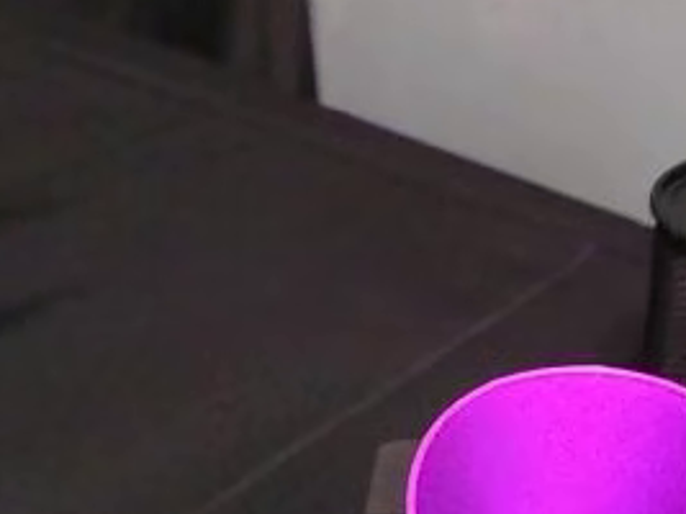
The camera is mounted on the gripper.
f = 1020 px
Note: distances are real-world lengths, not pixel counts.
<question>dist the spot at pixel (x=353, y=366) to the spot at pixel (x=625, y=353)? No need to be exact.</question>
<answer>107 millimeters</answer>
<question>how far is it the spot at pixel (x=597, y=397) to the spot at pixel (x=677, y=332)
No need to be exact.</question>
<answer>140 millimeters</answer>
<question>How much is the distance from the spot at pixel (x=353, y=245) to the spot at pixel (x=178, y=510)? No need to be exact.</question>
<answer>180 millimeters</answer>
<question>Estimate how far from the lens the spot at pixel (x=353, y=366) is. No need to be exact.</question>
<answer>399 millimeters</answer>
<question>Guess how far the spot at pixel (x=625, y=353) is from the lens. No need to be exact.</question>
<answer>394 millimeters</answer>
